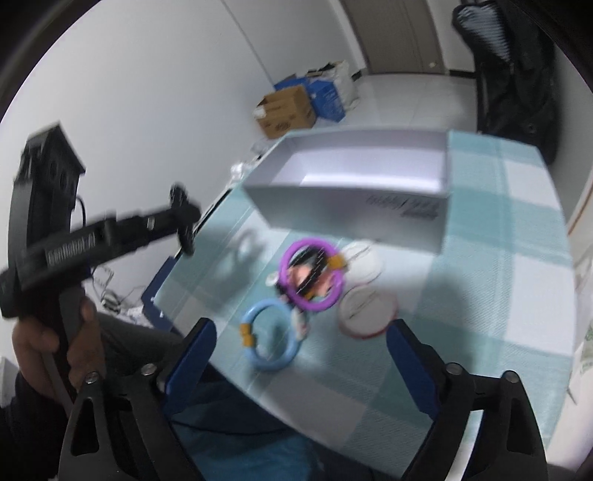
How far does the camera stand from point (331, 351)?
151 mm

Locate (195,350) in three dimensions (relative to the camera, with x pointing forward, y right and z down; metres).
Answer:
(0.080, -0.044, 0.038)

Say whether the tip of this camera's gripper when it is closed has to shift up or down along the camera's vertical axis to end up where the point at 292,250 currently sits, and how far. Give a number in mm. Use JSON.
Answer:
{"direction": "up", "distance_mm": 41}

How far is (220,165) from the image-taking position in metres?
1.038

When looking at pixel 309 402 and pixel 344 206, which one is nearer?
pixel 309 402

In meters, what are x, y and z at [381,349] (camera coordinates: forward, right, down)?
(0.138, 0.053, 0.062)

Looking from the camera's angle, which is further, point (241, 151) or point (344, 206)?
point (241, 151)

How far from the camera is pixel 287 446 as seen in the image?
20.7 centimetres

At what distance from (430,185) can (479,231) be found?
2.87 inches

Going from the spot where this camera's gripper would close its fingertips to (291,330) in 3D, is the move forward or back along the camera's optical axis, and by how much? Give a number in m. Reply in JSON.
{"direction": "forward", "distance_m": 0.038}

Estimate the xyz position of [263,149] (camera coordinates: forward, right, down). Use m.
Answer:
(1.127, -0.213, -0.584)

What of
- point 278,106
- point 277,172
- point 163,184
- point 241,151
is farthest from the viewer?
point 241,151

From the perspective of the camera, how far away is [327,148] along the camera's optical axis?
0.238 metres

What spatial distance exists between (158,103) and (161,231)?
100.1cm

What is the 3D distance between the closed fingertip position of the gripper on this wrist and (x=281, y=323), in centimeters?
5.6

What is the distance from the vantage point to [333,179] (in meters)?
0.261

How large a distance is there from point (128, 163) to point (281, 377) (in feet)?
3.285

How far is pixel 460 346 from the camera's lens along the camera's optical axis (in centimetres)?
11.6

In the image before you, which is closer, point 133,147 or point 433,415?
point 433,415

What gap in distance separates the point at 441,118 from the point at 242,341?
144.3 cm

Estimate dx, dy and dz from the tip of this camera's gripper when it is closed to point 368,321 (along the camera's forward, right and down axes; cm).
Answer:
(2.2, 4.5, 0.9)

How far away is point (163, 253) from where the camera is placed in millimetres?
916

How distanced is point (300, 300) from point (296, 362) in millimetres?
47

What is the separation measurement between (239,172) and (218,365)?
104.9cm

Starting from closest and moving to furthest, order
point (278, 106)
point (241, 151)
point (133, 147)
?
point (133, 147) → point (278, 106) → point (241, 151)

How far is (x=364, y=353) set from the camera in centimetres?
14.1

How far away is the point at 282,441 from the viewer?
214mm
